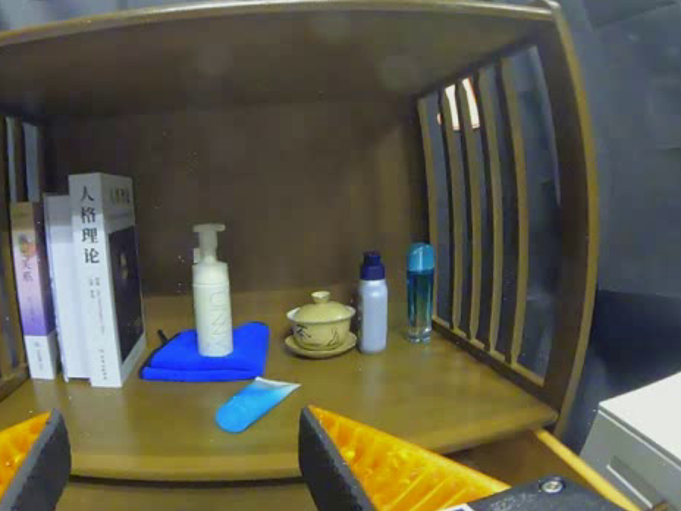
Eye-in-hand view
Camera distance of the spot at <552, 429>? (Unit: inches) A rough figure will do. 15 in
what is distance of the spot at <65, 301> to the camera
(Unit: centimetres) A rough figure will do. 45 cm
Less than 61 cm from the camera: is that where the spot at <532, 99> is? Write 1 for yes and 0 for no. 0
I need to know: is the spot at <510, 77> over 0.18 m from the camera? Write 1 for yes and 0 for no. 1
